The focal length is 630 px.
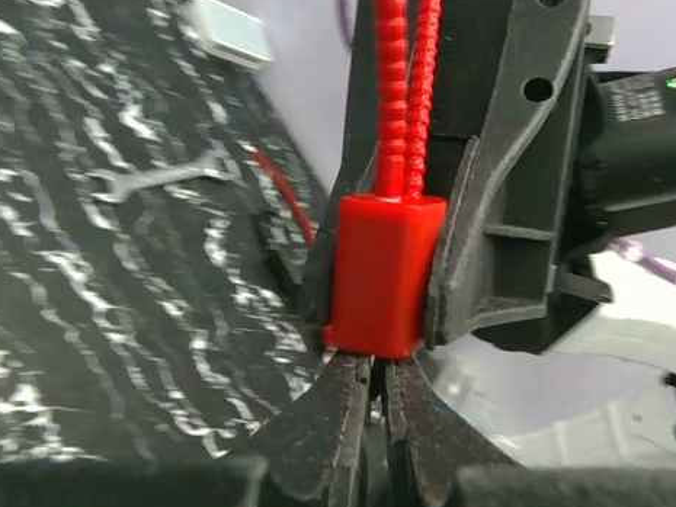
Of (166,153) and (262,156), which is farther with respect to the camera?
(262,156)

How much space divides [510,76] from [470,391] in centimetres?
78.6

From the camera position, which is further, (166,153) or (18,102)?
(166,153)

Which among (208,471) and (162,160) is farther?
(162,160)

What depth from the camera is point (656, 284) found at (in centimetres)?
33.7

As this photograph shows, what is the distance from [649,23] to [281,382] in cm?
54.3

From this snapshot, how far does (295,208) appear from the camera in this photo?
0.776m

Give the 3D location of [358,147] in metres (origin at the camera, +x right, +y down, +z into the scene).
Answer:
(0.006, -0.027, 0.165)

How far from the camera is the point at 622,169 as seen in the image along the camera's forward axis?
0.247 metres

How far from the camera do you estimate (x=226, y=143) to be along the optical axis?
0.737 m

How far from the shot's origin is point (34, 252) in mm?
503

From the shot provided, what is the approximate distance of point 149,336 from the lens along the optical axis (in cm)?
54.3

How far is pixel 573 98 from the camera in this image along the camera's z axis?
0.590 feet

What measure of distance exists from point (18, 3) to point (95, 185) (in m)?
0.185

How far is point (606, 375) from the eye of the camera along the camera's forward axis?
2.683ft

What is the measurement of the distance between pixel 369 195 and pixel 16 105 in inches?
20.31

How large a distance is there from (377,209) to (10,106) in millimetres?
517

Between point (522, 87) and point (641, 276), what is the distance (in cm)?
21.6

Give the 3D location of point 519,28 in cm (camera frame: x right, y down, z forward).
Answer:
(5.1, -6.2, 17.3)

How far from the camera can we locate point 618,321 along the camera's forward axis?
324mm

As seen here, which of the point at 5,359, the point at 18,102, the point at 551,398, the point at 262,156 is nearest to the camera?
the point at 5,359

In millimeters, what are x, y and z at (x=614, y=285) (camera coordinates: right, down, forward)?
(147, 17, 323)

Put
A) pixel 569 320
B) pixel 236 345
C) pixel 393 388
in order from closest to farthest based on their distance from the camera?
pixel 393 388 → pixel 569 320 → pixel 236 345
